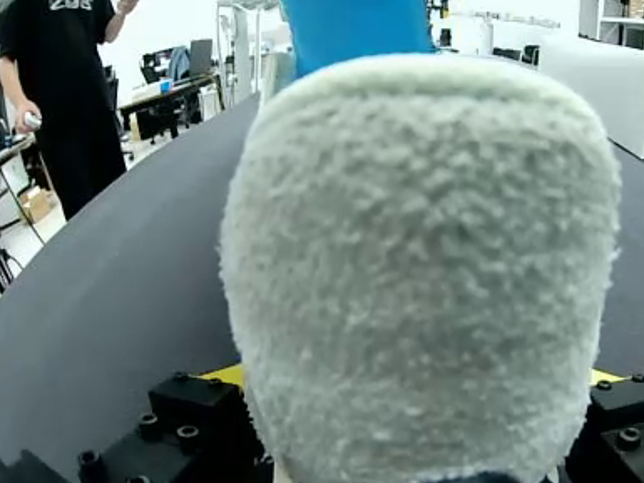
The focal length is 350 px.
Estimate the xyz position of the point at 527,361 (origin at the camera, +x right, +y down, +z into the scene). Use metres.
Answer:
(0.029, 0.018, 0.043)

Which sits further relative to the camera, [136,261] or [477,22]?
[477,22]

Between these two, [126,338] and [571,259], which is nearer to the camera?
[571,259]

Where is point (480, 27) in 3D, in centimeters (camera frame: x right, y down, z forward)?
(157.0, -233.4, 298.6)

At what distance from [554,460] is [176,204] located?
1.076 ft

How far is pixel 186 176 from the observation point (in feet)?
1.223

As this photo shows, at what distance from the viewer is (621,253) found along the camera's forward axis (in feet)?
0.544

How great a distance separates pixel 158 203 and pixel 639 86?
1.855 ft

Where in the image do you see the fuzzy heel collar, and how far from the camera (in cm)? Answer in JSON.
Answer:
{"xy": [420, 306], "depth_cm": 4.4}

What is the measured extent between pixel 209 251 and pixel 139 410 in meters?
0.122

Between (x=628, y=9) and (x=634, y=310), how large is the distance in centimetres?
510.3

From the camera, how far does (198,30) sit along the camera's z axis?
388.9 cm

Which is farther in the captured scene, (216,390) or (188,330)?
(188,330)

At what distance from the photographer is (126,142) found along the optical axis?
3.938 m

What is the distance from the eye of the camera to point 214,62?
212.7 centimetres

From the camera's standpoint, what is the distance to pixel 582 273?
0.041 meters

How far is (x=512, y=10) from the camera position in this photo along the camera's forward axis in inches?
121.09

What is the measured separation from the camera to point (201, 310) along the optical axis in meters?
0.184
